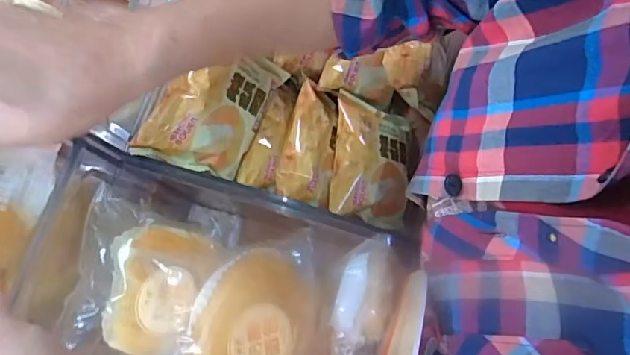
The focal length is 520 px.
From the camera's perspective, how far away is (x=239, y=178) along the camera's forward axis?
483mm

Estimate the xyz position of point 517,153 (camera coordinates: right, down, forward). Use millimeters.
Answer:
(102, -12, 257)

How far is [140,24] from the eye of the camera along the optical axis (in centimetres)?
29.0

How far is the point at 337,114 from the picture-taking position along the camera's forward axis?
1.751 ft

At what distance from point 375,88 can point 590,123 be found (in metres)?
0.322

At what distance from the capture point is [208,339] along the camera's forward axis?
1.166ft

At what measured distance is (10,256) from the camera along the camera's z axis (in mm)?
330

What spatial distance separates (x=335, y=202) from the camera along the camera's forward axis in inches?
19.45

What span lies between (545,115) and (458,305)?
115 millimetres

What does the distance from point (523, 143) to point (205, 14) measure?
0.187 m

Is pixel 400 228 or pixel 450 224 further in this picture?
pixel 400 228

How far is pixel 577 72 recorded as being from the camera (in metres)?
0.235

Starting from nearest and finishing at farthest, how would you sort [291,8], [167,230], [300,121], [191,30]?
1. [191,30]
2. [291,8]
3. [167,230]
4. [300,121]

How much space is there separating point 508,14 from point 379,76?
0.854ft

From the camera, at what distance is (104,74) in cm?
27.6

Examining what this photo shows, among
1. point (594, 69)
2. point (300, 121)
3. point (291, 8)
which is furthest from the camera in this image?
point (300, 121)

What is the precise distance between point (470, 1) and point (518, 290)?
0.173m

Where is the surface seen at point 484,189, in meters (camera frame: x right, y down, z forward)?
(0.090, 0.007, 0.272)

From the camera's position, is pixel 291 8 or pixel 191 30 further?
pixel 291 8

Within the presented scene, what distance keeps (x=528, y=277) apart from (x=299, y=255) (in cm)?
20.2

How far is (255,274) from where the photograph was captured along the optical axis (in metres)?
0.388

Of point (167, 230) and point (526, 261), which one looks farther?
point (167, 230)

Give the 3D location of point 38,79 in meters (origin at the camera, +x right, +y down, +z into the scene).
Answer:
(-0.137, -0.049, 0.261)
